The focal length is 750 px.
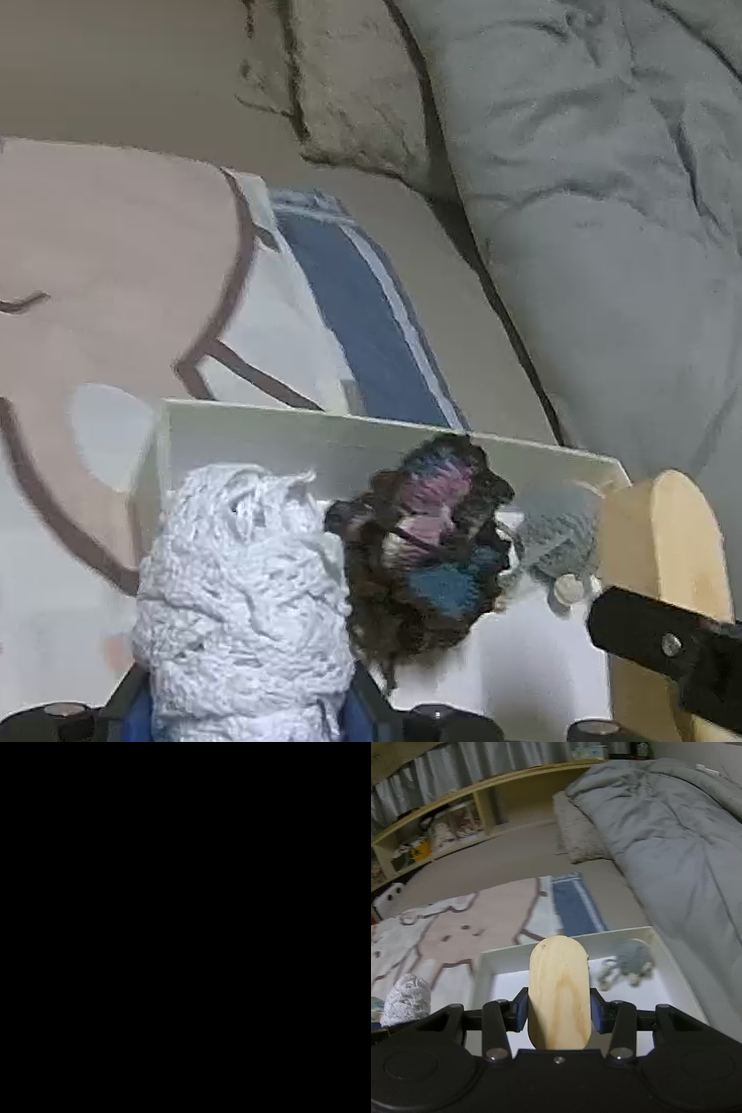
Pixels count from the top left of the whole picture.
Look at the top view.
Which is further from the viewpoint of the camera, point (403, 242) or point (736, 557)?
point (403, 242)

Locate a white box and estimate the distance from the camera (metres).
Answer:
(394, 434), 0.338 metres

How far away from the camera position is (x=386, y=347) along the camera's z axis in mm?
463

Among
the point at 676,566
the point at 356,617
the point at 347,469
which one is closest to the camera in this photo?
the point at 676,566

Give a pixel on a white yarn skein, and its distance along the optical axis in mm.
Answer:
(247, 655), 125 mm

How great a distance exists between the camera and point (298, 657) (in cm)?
12.8

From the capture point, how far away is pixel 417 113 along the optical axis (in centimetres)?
69.6

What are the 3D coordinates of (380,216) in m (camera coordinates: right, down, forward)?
(0.010, -0.133, 0.644)

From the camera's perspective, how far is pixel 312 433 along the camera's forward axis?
1.051ft

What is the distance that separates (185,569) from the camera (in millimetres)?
136

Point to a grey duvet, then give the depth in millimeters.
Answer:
(707, 222), 595 millimeters

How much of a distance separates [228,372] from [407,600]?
166 mm

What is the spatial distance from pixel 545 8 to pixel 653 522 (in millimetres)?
618

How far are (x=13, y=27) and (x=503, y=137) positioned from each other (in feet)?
1.57

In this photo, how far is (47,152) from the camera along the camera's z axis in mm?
458

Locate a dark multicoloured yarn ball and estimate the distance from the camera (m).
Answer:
(430, 544), 0.288 m

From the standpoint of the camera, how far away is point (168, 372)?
0.37m

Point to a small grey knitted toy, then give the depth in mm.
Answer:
(561, 539), 360 mm

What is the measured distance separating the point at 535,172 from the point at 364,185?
171mm

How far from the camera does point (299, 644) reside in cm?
12.9

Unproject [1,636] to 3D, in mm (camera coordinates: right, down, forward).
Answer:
(-135, 96, 240)

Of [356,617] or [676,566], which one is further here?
[356,617]
